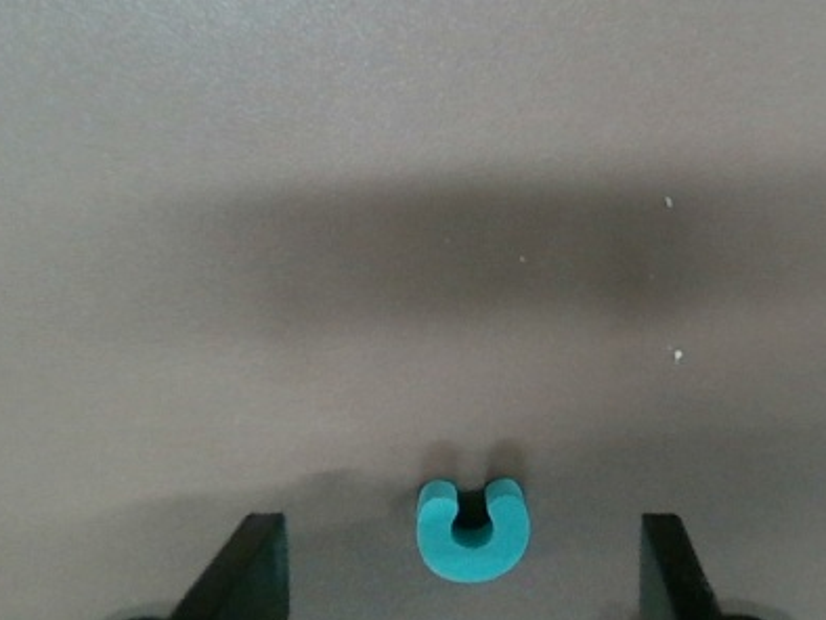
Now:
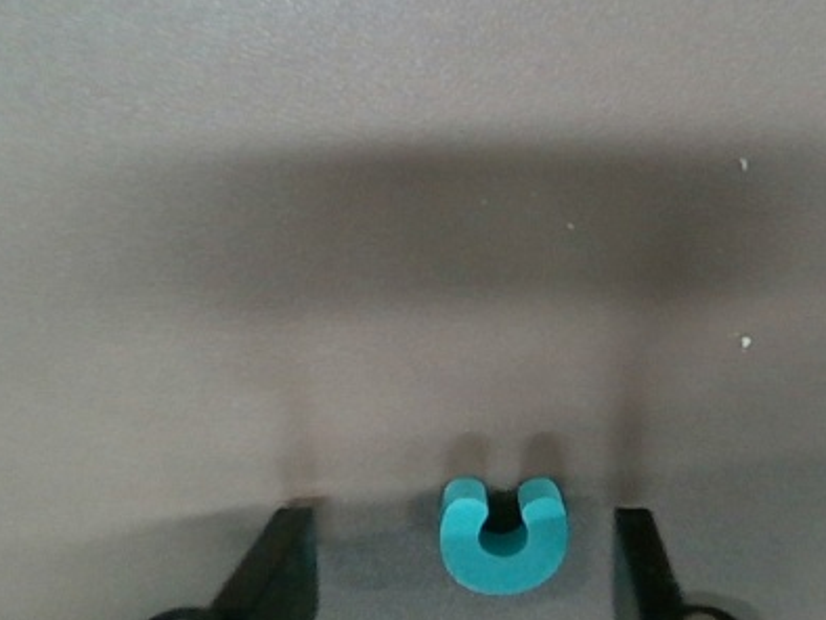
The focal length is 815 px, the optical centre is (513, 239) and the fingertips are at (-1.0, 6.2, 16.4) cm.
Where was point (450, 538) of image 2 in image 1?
[425, 533]
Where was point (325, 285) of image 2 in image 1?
[313, 315]
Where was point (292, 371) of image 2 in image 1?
[285, 390]
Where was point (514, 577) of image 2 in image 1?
[483, 566]
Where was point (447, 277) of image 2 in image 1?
[418, 305]
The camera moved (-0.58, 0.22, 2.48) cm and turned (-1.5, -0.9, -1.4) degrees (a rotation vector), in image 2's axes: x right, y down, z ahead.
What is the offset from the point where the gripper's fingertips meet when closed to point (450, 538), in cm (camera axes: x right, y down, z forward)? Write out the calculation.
Same point in image 1: (425, 533)
Lens distortion: small
Corrected for the turn = (425, 533) rotated by (1.5, 0.9, 1.4) degrees = (432, 507)
Disparity in y = 507 - 538 = -31 px
Pixels from centre = 507 - 239 = 268 px
Depth = (focal length * move down - pixels from centre * move ahead) / disparity = (815 * 0.22 - 268 * 2.48) / (-31) = (179.3 - 664.64) / (-31) = -485.34 / (-31) = 15.7 cm
Right of the camera = (x - centre x) * depth / focal length = (450 - 513) * 15.7 / 815 = -1.2 cm
Down from the camera = (y - centre y) * depth / focal length = (538 - 239) * 15.7 / 815 = 5.8 cm
From the fingertips = (right, down, depth) - fingertips = (-1.2, 5.8, 15.7) - (-1.0, 6.2, 16.4) = (-0.2, -0.4, -0.7) cm
Would closing now pinch that exact spot? yes
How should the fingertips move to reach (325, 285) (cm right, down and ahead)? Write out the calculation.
Same point in image 1: (313, 315)
Lens distortion: small
Corrected for the turn = (313, 315) rotated by (1.5, 0.9, 1.4) degrees = (325, 289)
Disparity in y = 289 - 285 = 4 px, too small to triangulate
Depth: about 14.7 cm
Right of the camera = (x - centre x) * depth / focal length = (325 - 513) * 14.7 / 815 = -3.4 cm
Down from the camera = (y - centre y) * depth / focal length = (285 - 239) * 14.7 / 815 = 0.8 cm
From the fingertips = (right, down, depth) - fingertips = (-3.4, 0.8, 14.7) - (-1.0, 6.2, 16.4) = (-2.4, -5.4, -1.7) cm
Would closing now pinch that exact spot? no
